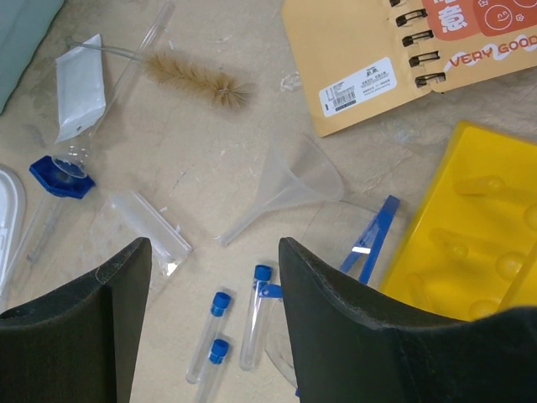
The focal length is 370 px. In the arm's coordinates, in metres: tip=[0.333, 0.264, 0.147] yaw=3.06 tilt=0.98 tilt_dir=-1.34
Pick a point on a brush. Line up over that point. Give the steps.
Brush: pixel (178, 73)
Spot straight below the gripper: (292, 229)
Gap right in the picture ≈ -0.094 m
Gap up in the picture ≈ 0.130 m
Picture right, in the arm's axes = (cos(yaw), sin(yaw)) = (cos(3.06), sin(3.06)) = (-0.997, 0.082)
Picture up, in the arm's axes = (-sin(yaw), cos(yaw)) = (-0.082, -0.997)
Move = gap right × picture right + gap up × picture up = -0.094 × (-0.997, 0.082) + 0.130 × (-0.082, -0.997) = (0.083, -0.137) m
Target = tip + move = (0.333, 0.264) + (0.083, -0.137) = (0.416, 0.127) m
Length of the move = √(0.083² + (-0.137)²) = 0.160 m
Lined up already (within 0.02 m)? 0.160 ≥ 0.02, so no
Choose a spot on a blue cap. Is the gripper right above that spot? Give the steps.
Blue cap: pixel (220, 348)
Spot straight below the gripper: (292, 229)
Gap right in the picture ≈ -0.057 m
Gap up in the picture ≈ -0.096 m
Picture right, in the arm's axes = (cos(yaw), sin(yaw)) = (cos(3.06), sin(3.06)) = (-0.997, 0.082)
Picture up, in the arm's axes = (-sin(yaw), cos(yaw)) = (-0.082, -0.997)
Move = gap right × picture right + gap up × picture up = -0.057 × (-0.997, 0.082) + (-0.096) × (-0.082, -0.997) = (0.065, 0.091) m
Target = tip + move = (0.333, 0.264) + (0.065, 0.091) = (0.398, 0.355) m
Length of the move = √(0.065² + 0.091²) = 0.112 m
Lined up (within 0.02 m)? 0.112 ≥ 0.02, so no
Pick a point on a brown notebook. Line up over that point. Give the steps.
Brown notebook: pixel (385, 50)
Spot straight below the gripper: (292, 229)
Gap right in the picture ≈ 0.065 m
Gap up in the picture ≈ 0.111 m
Picture right, in the arm's axes = (cos(yaw), sin(yaw)) = (cos(3.06), sin(3.06)) = (-0.997, 0.082)
Picture up, in the arm's axes = (-sin(yaw), cos(yaw)) = (-0.082, -0.997)
Move = gap right × picture right + gap up × picture up = 0.065 × (-0.997, 0.082) + 0.111 × (-0.082, -0.997) = (-0.074, -0.105) m
Target = tip + move = (0.333, 0.264) + (-0.074, -0.105) = (0.259, 0.159) m
Length of the move = √((-0.074)² + (-0.105)²) = 0.128 m
Lined up already (within 0.02 m)? 0.128 ≥ 0.02, so no
